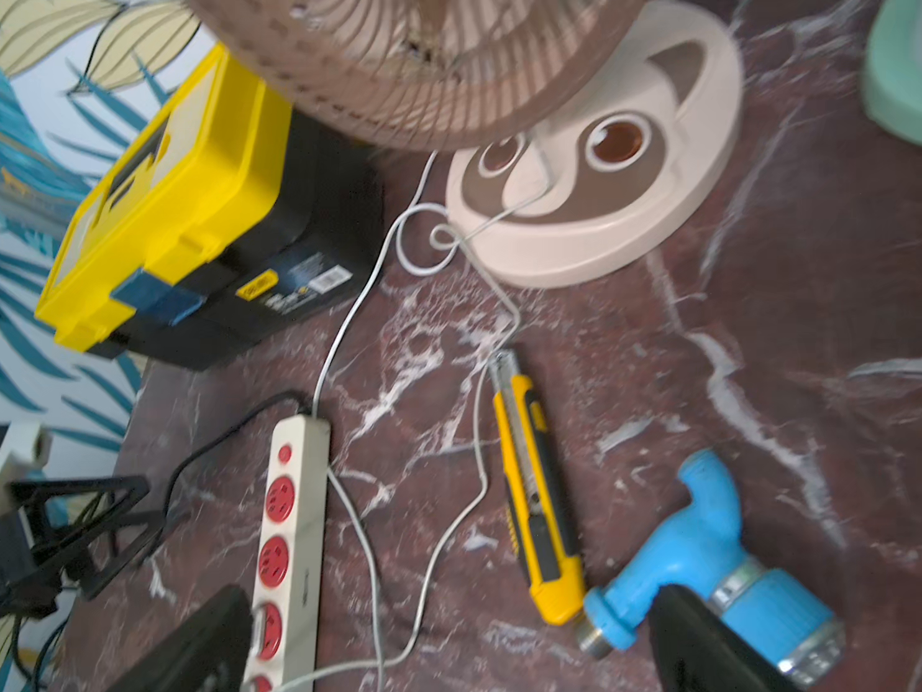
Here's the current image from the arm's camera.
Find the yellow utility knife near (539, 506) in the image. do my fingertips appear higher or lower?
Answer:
In the image, the fingertips appear lower than the yellow utility knife near (539, 506).
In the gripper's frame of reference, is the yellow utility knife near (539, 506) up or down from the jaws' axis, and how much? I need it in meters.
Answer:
It's 0.091 meters down in the gripper's frame.
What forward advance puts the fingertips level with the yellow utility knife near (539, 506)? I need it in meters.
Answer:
Approx. 0.126 meters.
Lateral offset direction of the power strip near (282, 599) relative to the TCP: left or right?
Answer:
My answer: left.
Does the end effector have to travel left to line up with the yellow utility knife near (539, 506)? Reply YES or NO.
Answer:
NO
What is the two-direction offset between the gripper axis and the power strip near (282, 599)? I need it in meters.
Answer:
Move the gripper 0.128 meters left and 0.199 meters down.
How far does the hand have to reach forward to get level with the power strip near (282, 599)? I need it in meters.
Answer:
0.147 meters in the pointing direction.
